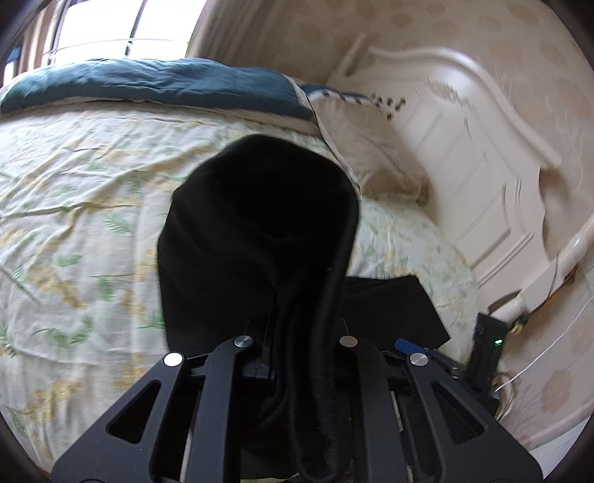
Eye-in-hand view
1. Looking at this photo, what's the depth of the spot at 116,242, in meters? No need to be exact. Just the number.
0.23
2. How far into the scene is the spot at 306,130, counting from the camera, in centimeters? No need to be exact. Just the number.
72
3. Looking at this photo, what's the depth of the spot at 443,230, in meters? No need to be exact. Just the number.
0.68
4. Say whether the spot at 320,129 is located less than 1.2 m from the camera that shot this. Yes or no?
Yes.
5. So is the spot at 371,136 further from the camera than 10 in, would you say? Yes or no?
Yes.
